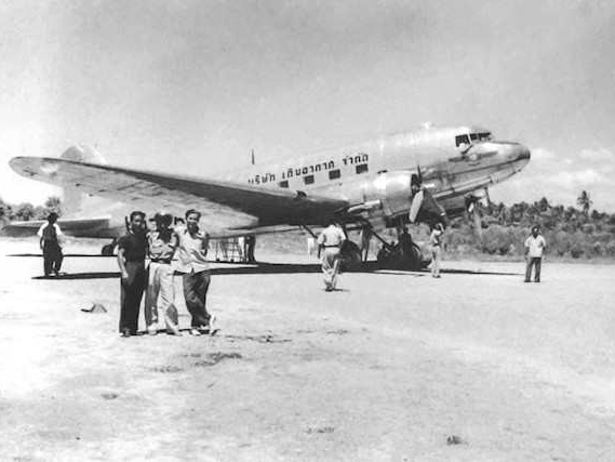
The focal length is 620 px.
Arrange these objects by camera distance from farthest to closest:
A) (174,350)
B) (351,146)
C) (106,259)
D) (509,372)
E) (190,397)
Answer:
1. (106,259)
2. (351,146)
3. (174,350)
4. (509,372)
5. (190,397)

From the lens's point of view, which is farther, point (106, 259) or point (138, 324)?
point (106, 259)

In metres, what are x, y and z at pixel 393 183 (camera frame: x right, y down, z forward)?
(2.63, -1.45, 18.90)

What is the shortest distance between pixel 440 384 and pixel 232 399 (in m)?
1.82

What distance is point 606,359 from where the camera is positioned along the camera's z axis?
6.58 meters

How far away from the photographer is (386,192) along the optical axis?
1900 cm

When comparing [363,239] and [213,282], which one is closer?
[213,282]

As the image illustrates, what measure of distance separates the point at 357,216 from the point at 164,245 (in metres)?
11.7

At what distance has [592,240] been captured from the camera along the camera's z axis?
40921mm

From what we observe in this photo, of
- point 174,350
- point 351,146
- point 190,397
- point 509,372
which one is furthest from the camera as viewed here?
point 351,146

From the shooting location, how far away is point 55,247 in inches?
634

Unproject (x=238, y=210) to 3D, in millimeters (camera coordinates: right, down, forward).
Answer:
(-2313, -687, 20783)

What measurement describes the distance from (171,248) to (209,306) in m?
2.41

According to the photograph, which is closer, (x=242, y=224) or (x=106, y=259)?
(x=242, y=224)

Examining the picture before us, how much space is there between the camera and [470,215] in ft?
71.0

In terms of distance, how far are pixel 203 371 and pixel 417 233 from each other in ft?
174

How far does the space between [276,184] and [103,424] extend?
1830cm

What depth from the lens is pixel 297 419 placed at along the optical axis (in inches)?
173

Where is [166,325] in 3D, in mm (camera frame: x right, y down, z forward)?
(-1824, 1220, 8072)

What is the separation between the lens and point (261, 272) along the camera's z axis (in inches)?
767

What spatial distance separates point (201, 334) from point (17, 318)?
285 centimetres

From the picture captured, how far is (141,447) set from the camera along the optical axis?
381cm

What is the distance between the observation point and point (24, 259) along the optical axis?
988 inches
